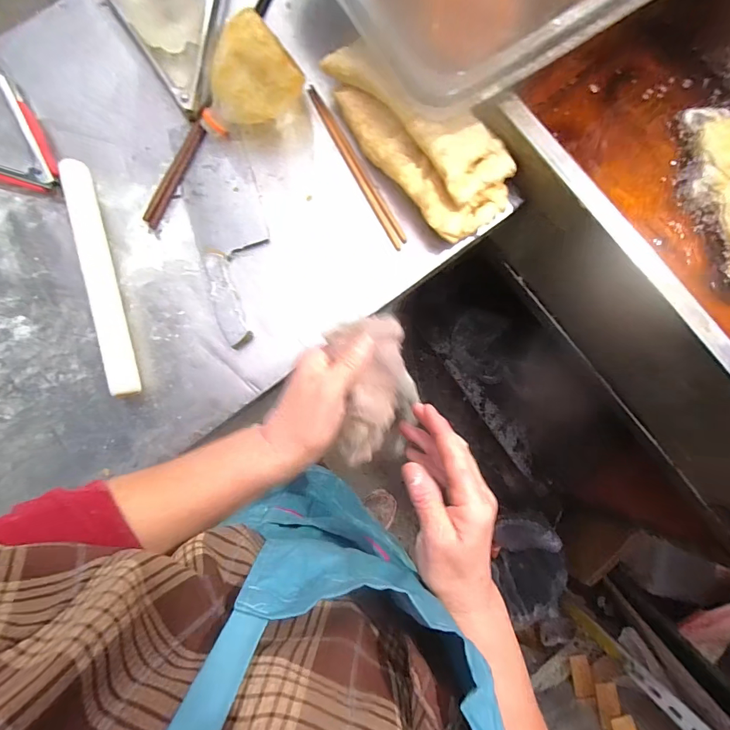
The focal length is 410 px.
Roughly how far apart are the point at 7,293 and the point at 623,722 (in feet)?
3.706

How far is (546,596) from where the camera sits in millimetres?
932

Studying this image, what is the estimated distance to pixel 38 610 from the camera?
18.2 centimetres

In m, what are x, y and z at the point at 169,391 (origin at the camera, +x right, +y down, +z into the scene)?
(-0.226, 0.030, 0.469)

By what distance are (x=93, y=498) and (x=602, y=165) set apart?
714 millimetres

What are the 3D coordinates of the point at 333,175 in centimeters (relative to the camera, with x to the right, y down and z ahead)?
(-3.9, -23.4, 50.2)

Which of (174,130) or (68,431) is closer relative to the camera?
(68,431)

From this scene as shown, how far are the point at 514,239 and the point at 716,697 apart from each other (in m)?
0.872

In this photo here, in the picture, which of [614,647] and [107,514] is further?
[614,647]

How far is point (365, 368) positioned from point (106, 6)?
626mm

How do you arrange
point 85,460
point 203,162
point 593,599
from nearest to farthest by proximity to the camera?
point 85,460
point 203,162
point 593,599

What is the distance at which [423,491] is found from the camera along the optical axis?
29.9 centimetres

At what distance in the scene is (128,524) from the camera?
268 mm

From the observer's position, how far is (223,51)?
0.434 meters

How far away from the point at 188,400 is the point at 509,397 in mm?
870

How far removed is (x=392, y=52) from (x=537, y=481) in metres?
1.029

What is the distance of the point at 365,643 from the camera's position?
9.18 inches

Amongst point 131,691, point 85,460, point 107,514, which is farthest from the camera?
point 85,460

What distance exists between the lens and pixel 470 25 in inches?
15.37

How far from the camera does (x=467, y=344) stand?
109.9 centimetres

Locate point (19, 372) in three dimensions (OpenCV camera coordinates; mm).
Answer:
(-404, 9, 476)

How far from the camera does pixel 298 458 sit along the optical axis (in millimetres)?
293

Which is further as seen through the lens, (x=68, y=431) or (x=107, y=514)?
(x=68, y=431)
